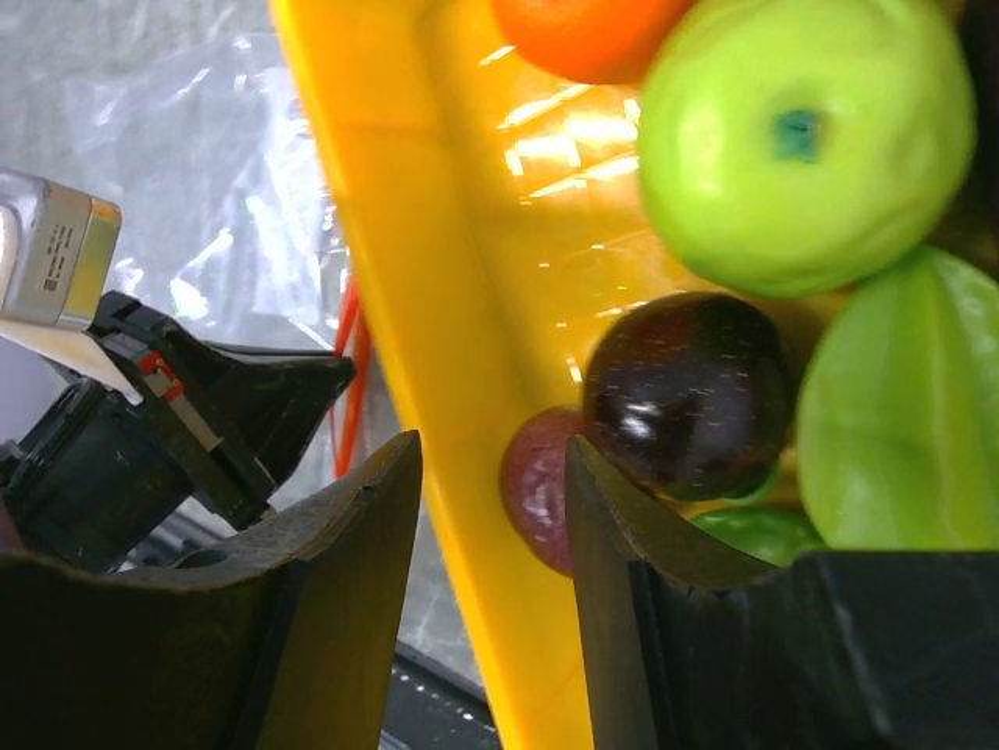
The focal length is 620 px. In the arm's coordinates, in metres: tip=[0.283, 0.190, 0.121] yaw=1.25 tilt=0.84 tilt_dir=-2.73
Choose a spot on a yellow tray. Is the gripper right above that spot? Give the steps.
Yellow tray: at (479, 172)
Spot straight below the gripper: (598, 393)
Gap right in the image ~ -0.087 m
Gap up in the image ~ 0.067 m
Image right, in the arm's axes = (cos(yaw), sin(yaw)) = (cos(1.25), sin(1.25)) = (0.315, 0.949)
Image up, in the arm's axes = (-sin(yaw), cos(yaw)) = (-0.949, 0.315)
Move = gap right * image right + gap up * image up = -0.087 * (0.315, 0.949) + 0.067 * (-0.949, 0.315) = (-0.091, -0.061) m
Goal = tip + move = (0.283, 0.190) + (-0.091, -0.061) = (0.192, 0.129) m
Length of the move = sqrt((-0.091)**2 + (-0.061)**2) = 0.110 m
Lined up (within 0.02 m)? 0.110 >= 0.02, so no
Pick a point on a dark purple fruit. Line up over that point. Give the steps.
Dark purple fruit: at (689, 389)
Spot straight below the gripper: (598, 393)
Gap right in the image ~ 0.028 m
Gap up in the image ~ 0.006 m
Image right, in the arm's axes = (cos(yaw), sin(yaw)) = (cos(1.25), sin(1.25)) = (0.315, 0.949)
Image up, in the arm's axes = (-sin(yaw), cos(yaw)) = (-0.949, 0.315)
Move = gap right * image right + gap up * image up = 0.028 * (0.315, 0.949) + 0.006 * (-0.949, 0.315) = (0.003, 0.028) m
Goal = tip + move = (0.283, 0.190) + (0.003, 0.028) = (0.286, 0.218) m
Length of the move = sqrt(0.003**2 + 0.028**2) = 0.028 m
Lined up already (within 0.02 m)? 0.028 >= 0.02, so no
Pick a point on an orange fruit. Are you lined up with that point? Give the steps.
Orange fruit: at (581, 39)
Spot straight below the gripper: (598, 393)
Gap right in the image ~ -0.013 m
Gap up in the image ~ 0.101 m
Image right, in the arm's axes = (cos(yaw), sin(yaw)) = (cos(1.25), sin(1.25)) = (0.315, 0.949)
Image up, in the arm's axes = (-sin(yaw), cos(yaw)) = (-0.949, 0.315)
Move = gap right * image right + gap up * image up = -0.013 * (0.315, 0.949) + 0.101 * (-0.949, 0.315) = (-0.100, 0.019) m
Goal = tip + move = (0.283, 0.190) + (-0.100, 0.019) = (0.183, 0.209) m
Length of the move = sqrt((-0.100)**2 + 0.019**2) = 0.102 m
Lined up (within 0.02 m)? 0.102 >= 0.02, so no
